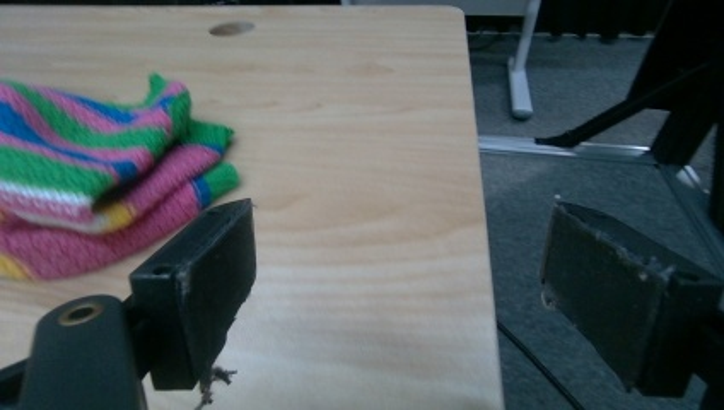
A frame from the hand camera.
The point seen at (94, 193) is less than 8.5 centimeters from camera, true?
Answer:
No
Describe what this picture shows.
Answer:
A robot gripper's two dark fingers are open over the edge of a table, with a folded, colorful striped knit fabric item at the left and a grey floor at the right.
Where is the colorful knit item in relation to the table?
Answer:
The colorful knit item is lying on the table.
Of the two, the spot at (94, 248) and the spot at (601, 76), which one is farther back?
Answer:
The spot at (601, 76)
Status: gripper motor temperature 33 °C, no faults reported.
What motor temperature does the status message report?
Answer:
The gripper motor temperature is 33 °C.
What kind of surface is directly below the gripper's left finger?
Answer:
A light wood-grain tabletop.
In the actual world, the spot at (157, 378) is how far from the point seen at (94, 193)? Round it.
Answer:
10 centimeters
